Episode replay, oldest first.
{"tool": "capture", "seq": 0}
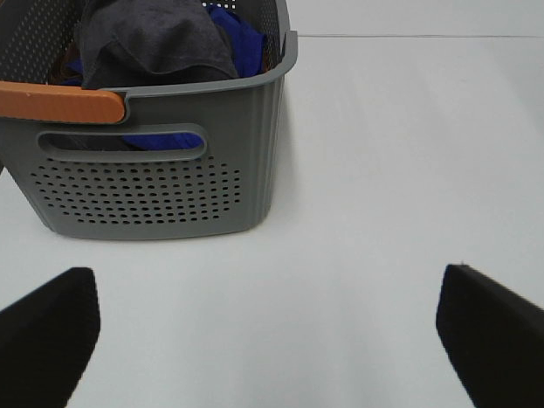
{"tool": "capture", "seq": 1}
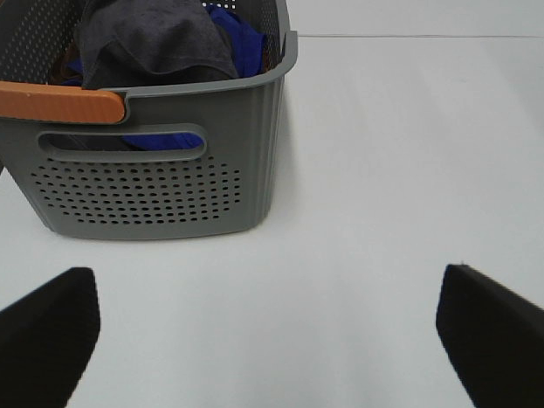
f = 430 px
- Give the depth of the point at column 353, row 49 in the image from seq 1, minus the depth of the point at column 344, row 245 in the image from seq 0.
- 237mm
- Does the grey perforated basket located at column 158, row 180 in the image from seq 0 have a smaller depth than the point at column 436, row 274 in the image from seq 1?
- Yep
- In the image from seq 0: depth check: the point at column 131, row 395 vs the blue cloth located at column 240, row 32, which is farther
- The blue cloth located at column 240, row 32
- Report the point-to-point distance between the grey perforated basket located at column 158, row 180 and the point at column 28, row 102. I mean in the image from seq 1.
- ~110mm
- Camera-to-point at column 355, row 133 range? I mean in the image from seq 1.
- ~548mm
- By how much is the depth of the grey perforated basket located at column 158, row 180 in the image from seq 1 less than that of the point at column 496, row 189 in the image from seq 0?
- 144mm
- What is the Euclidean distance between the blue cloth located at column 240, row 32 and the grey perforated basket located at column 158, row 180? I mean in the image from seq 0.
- ~275mm
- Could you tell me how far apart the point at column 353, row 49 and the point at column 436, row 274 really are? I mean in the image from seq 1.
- ~405mm
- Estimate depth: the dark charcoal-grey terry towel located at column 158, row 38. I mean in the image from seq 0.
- ~472mm
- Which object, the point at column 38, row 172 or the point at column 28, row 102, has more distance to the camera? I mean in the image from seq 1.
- The point at column 38, row 172
